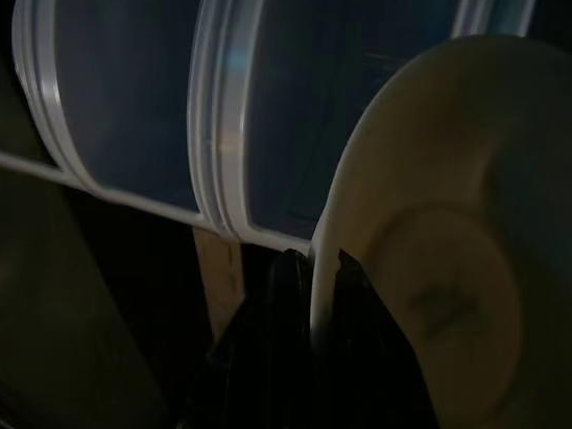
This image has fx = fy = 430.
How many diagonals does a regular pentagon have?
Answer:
A regular pentagon has five diagonals.
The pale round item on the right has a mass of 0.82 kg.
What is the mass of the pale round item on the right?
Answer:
0.82 kg
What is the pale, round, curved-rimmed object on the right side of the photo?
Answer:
It is a piece of round crockery, such as a plate or shallow bowl.
Is the distance from the camera to pixel (52, 42) smaller than the distance from the camera to pixel (518, 268)?
Answer:
nope
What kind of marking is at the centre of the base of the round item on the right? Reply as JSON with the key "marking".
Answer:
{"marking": "a dark, blurry smudge-like mark"}
distance camera the pale round plate at pixel (456, 269)
Use inches. A rough figure will do.
Answer:
6 inches
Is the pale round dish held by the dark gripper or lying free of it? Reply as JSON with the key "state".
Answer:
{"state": "held"}
